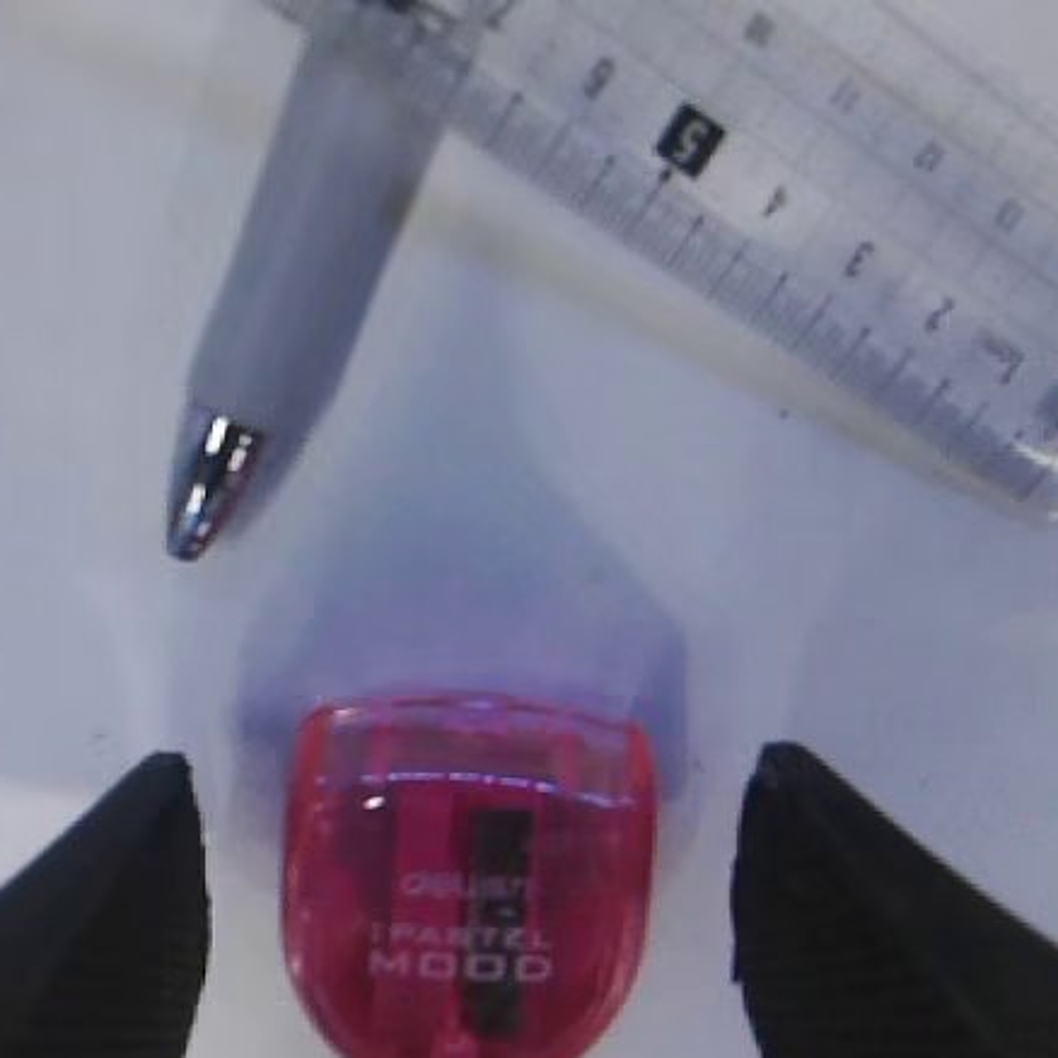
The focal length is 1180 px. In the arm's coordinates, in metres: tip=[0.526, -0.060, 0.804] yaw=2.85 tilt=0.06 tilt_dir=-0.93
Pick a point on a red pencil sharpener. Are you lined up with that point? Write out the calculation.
Red pencil sharpener: pixel (469, 887)
Going straight down, the gripper lands at: (462, 782)
Offset right in the picture ~ 0.001 m
Offset up in the picture ~ -0.006 m
Picture right, in the arm's axes = (cos(yaw), sin(yaw)) = (cos(2.85), sin(2.85)) = (-0.958, 0.287)
Picture up, in the arm's axes = (-sin(yaw), cos(yaw)) = (-0.287, -0.958)
Move = offset right * picture right + offset up * picture up = 0.001 * (-0.958, 0.287) + (-0.006) * (-0.287, -0.958) = (0.001, 0.006) m
New position = tip + move = (0.526, -0.060) + (0.001, 0.006) = (0.527, -0.054) m
Distance to move = sqrt(0.001**2 + 0.006**2) = 0.006 m
Lined up (within 0.02 m)? 0.006 < 0.02, so yes
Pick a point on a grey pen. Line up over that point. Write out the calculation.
Grey pen: pixel (303, 266)
Going straight down, the gripper lands at: (462, 782)
Offset right in the picture ~ -0.015 m
Offset up in the picture ~ 0.050 m
Picture right, in the arm's axes = (cos(yaw), sin(yaw)) = (cos(2.85), sin(2.85)) = (-0.958, 0.287)
Picture up, in the arm's axes = (-sin(yaw), cos(yaw)) = (-0.287, -0.958)
Move = offset right * picture right + offset up * picture up = -0.015 * (-0.958, 0.287) + 0.050 * (-0.287, -0.958) = (0.000, -0.052) m
New position = tip + move = (0.526, -0.060) + (0.000, -0.052) = (0.526, -0.112) m
Distance to move = sqrt(0.000**2 + (-0.052)**2) = 0.052 m
Lined up to begin with (within 0.02 m)? 0.052 >= 0.02, so no
